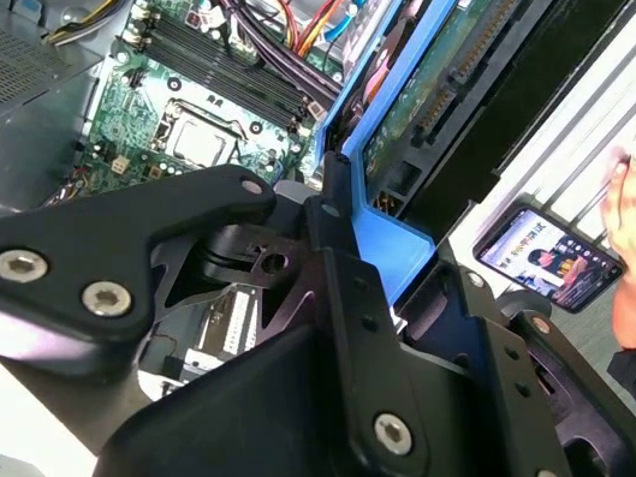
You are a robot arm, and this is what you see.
**Question:** What's the camera depth reading for pixel (x=394, y=118)?
**Answer:** about 14.2 cm

**Question:** Any idea how far pixel (x=432, y=427) is from pixel (x=231, y=202)?
**Answer:** about 5.9 cm

**Question:** When you look at this photo, can you tell me which of the two, pixel (x=432, y=427) or pixel (x=431, y=120), is positioned farther away from the camera that took it?
**Answer:** pixel (x=431, y=120)

**Question:** 5 cm — is pixel (x=238, y=185) closer than that to the camera? (yes/no)
**Answer:** no

**Question:** Pixel (x=528, y=299) or pixel (x=231, y=202): which one is farther away from the camera?
**Answer:** pixel (x=528, y=299)

